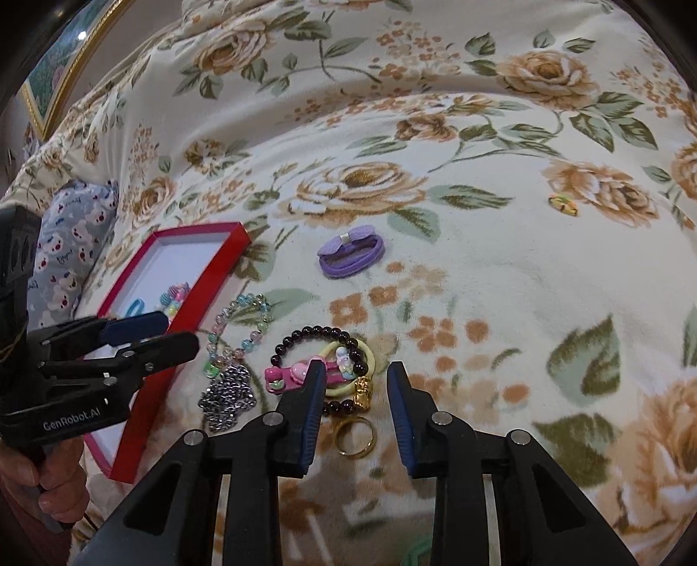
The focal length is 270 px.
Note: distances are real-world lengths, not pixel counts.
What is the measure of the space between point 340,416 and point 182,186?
1.896 feet

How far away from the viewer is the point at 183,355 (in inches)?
5.24

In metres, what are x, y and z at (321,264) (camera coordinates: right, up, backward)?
(-0.025, 0.026, -0.203)

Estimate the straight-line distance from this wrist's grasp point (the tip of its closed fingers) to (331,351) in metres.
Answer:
0.038

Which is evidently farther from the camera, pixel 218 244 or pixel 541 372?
pixel 218 244

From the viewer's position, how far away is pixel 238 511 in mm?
42

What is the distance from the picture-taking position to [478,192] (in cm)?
20.6

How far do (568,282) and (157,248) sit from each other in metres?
0.498

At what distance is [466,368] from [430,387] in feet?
0.071

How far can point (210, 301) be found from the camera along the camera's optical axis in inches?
9.09

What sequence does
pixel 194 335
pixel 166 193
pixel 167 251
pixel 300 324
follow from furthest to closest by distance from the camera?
pixel 166 193 → pixel 167 251 → pixel 300 324 → pixel 194 335

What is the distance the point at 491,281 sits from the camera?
0.509 ft

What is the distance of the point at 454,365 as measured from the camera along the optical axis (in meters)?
0.134

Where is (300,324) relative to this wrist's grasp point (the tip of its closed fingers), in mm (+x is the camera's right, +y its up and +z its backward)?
(-38, 18, -55)

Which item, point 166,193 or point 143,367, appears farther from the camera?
point 166,193

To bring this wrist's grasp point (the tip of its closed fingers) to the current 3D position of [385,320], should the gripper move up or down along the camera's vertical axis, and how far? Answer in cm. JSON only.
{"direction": "up", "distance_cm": 2.3}

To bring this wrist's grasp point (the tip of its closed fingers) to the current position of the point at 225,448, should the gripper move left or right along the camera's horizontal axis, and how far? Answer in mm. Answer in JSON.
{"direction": "left", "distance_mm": 39}

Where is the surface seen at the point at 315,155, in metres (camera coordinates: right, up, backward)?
(-0.054, 0.202, -0.338)

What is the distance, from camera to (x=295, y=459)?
0.208 ft

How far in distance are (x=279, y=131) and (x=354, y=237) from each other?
380 mm

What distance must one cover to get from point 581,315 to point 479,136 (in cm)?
25.9

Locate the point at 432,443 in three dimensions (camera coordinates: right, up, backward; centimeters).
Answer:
(2.3, -4.3, -6.9)

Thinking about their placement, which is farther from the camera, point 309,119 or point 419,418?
point 309,119

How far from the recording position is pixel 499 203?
19.2cm

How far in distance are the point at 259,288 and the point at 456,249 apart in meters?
0.161

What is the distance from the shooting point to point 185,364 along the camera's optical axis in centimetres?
19.3

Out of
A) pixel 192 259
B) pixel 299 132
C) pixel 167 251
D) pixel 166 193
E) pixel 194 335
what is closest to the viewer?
pixel 194 335
